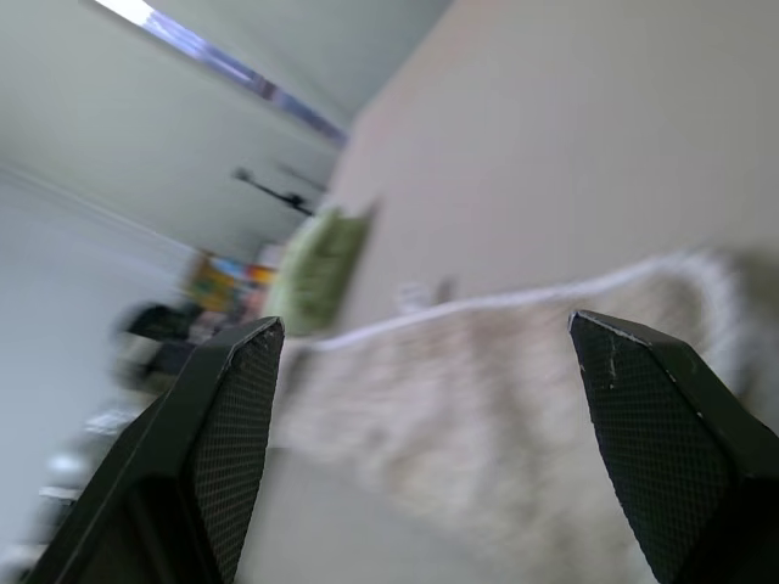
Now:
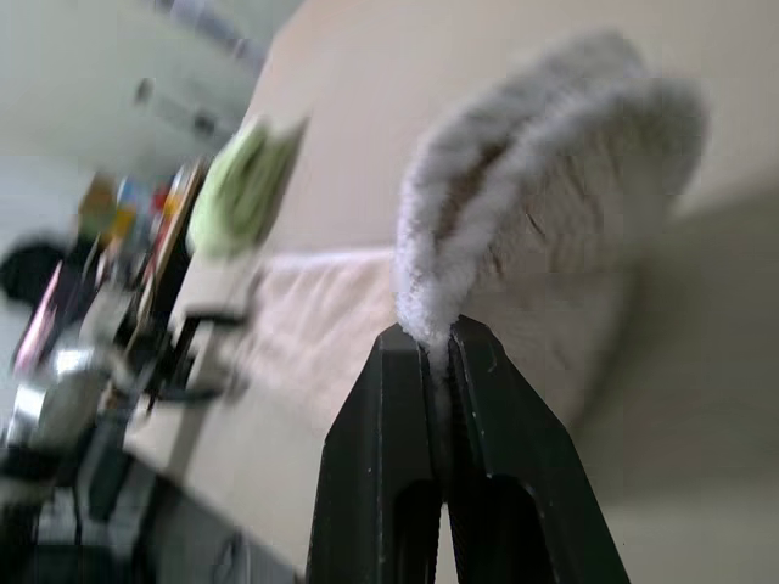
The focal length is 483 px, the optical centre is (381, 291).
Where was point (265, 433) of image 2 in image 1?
[319, 545]
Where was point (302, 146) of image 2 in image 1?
[373, 227]
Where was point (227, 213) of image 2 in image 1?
[297, 294]
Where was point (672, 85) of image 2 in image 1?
moved
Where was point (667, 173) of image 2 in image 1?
moved
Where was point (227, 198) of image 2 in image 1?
[298, 281]
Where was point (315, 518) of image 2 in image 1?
on the gripper
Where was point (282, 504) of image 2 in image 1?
out of view
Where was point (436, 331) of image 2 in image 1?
moved
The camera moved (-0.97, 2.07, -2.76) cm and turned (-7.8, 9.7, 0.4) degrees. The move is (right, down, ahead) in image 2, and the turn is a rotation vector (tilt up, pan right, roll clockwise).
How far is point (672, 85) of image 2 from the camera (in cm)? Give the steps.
Match in image 1: it moved, so can't triangulate
Estimated depth ≈ 9.5 cm
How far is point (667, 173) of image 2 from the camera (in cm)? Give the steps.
Match in image 1: it moved, so can't triangulate
Estimated depth ≈ 11.6 cm
